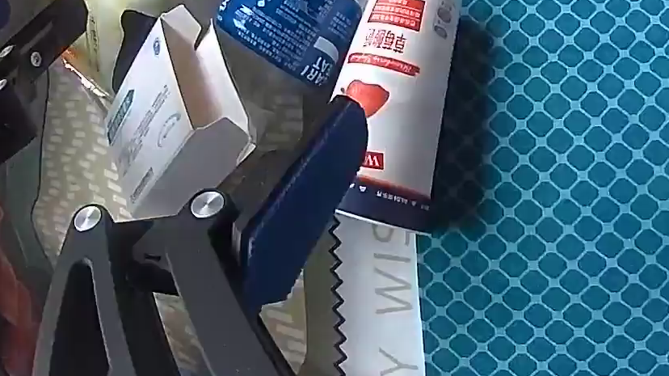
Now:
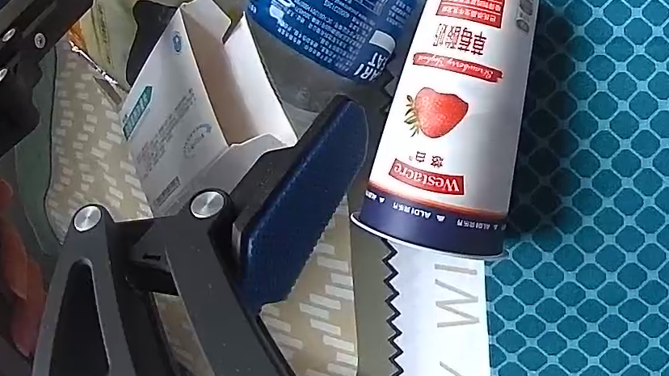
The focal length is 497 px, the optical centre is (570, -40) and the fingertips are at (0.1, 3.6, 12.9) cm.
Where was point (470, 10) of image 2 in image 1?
[394, 16]
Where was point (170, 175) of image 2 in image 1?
[145, 167]
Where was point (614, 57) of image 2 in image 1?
[529, 63]
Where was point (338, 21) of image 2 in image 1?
[287, 26]
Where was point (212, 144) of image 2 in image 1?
[180, 130]
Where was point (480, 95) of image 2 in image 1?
[400, 86]
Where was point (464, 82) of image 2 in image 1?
[387, 74]
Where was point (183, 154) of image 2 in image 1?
[156, 145]
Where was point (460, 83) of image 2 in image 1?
[383, 76]
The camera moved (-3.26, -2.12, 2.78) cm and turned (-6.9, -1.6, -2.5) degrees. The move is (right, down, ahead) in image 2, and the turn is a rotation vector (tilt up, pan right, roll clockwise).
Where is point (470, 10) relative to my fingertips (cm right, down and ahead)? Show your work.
Match in image 1: (394, 16)
Lens distortion: small
Without the rotation = (394, 16) rotated by (6.9, 1.6, 2.5) degrees = (409, -52)
Shift in y = -52 - 10 = -62 px
Pixels from centre = -52 - (-40) = -12 px
Depth = (focal length × move down - pixels from centre × move ahead) / shift = (497 × (-2.12) - (-12) × 2.78) / (-62) = (-1053.64 - (-33.36)) / (-62) = -1020.28 / (-62) = 16.5 cm
Right of the camera = (x - centre x) × depth / focal length = (470 - 570) × 16.5 / 497 = -3.3 cm
Down from the camera = (y - centre y) × depth / focal length = (10 - (-40)) × 16.5 / 497 = 1.7 cm
Offset = (right, down, depth) - fingertips = (-3.3, 1.7, 16.5) - (0.1, 3.6, 12.9) = (-3.4, -1.9, 3.6) cm
Would the fingertips close on that exact spot? no
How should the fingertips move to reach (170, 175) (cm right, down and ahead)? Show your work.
Match in image 1: (145, 167)
Lens distortion: large, but it has little effect on this depth
Without the rotation = (145, 167) rotated by (6.9, 1.6, 2.5) degrees = (177, 79)
Shift in y = 79 - 175 = -96 px
Pixels from centre = 79 - (-40) = 119 px
Depth = (focal length × move down - pixels from centre × move ahead) / shift = (497 × (-2.12) - 119 × 2.78) / (-96) = (-1053.64 - 330.82) / (-96) = -1384.46 / (-96) = 14.4 cm
Right of the camera ≈ -16.9 cm
Down from the camera ≈ 9.1 cm
Offset = (right, down, depth) - fingertips = (-16.9, 9.1, 14.4) - (0.1, 3.6, 12.9) = (-17.0, 5.5, 1.5) cm
Would the fingertips close on that exact spot? no
